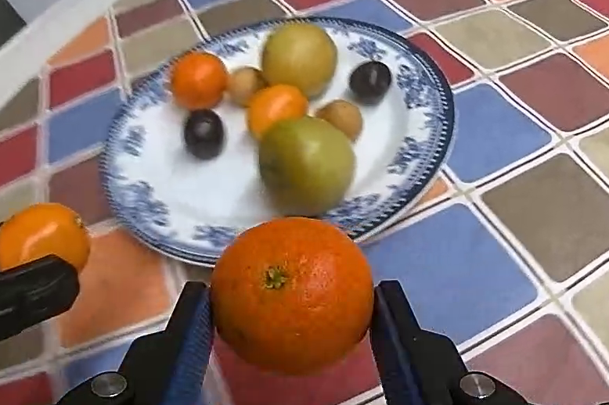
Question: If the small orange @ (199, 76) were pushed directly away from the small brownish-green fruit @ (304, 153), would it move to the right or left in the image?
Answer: left

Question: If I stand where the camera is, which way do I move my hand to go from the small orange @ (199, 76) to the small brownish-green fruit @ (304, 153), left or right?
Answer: right

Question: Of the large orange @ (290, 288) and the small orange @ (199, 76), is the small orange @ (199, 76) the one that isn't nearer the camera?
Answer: yes

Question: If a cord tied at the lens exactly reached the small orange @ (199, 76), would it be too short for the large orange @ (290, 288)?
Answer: no

